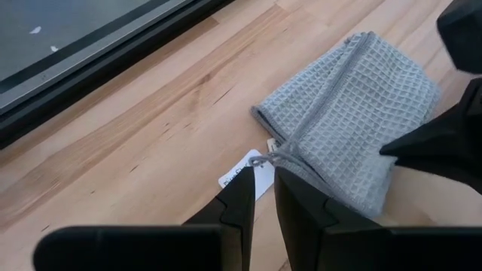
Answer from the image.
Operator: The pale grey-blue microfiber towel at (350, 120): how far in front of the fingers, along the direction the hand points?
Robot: 5.0in
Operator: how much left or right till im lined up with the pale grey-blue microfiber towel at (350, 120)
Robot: 3.6in to the right
